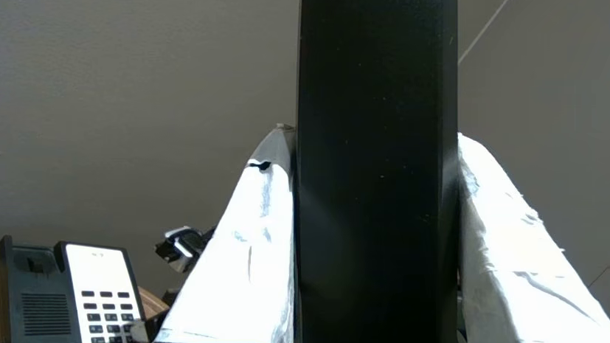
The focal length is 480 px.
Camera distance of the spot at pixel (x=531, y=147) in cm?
Looks like 89.9 cm.

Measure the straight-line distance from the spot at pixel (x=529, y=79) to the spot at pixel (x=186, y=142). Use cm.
I get 66.2 cm.

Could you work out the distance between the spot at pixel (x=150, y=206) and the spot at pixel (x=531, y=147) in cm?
~71.0 cm

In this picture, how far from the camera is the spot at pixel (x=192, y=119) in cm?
It's roughly 77.5 cm from the lens.

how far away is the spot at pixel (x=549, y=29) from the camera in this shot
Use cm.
90.3 cm.

